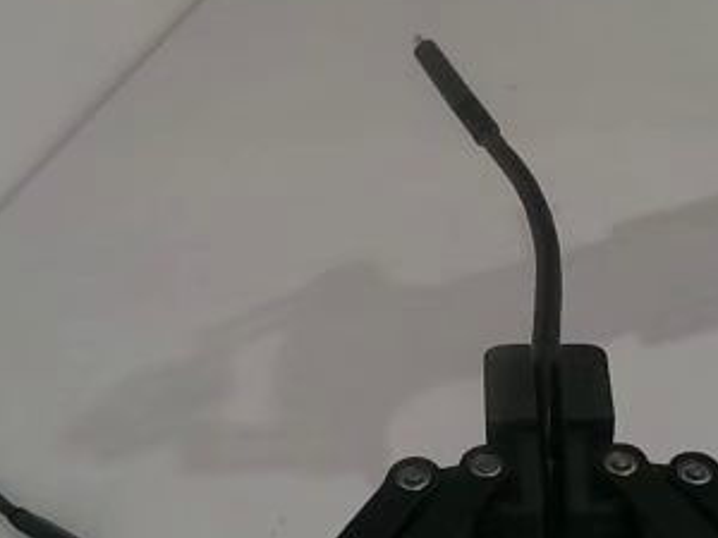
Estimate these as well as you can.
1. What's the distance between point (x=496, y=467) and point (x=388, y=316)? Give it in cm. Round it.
22 centimeters
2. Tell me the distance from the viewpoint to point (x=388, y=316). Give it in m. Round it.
0.37 meters
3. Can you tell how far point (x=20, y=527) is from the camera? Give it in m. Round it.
0.36 meters
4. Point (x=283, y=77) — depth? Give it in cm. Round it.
56 centimeters
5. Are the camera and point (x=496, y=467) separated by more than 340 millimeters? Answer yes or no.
no
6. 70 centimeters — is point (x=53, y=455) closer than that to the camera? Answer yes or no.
yes
